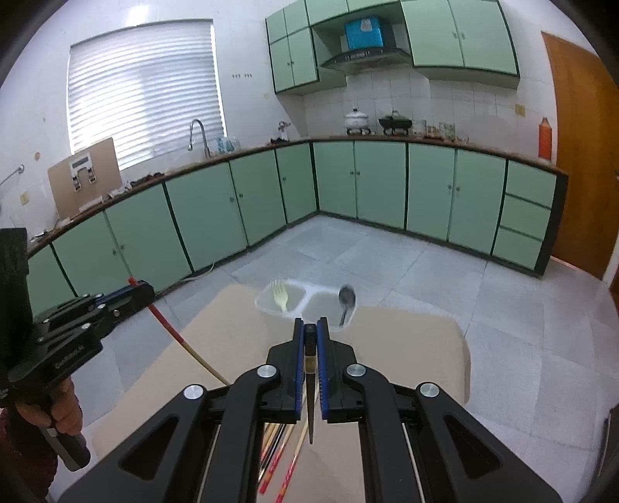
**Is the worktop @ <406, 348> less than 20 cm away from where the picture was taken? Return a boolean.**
False

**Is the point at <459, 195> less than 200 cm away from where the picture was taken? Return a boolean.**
True

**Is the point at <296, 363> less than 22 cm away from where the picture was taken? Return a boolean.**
True

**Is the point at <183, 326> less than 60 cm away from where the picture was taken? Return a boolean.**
False

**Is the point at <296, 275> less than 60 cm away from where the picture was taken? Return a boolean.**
False

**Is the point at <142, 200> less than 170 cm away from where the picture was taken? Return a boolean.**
True

